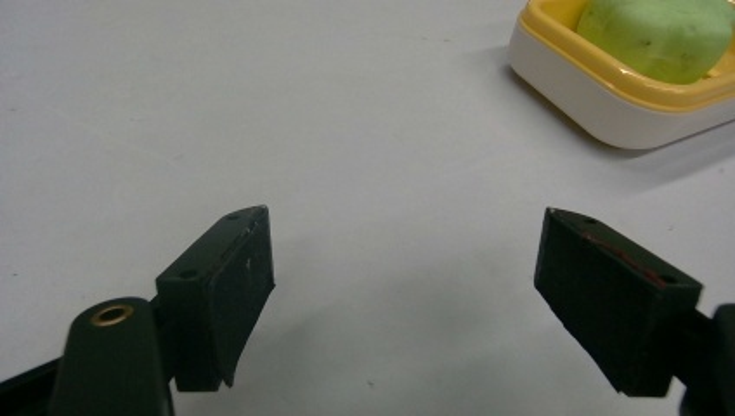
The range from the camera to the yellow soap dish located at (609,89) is 0.21 m.
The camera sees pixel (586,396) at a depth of 0.14 m.
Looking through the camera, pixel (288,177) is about 0.19 m away.
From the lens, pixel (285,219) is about 0.17 m away.
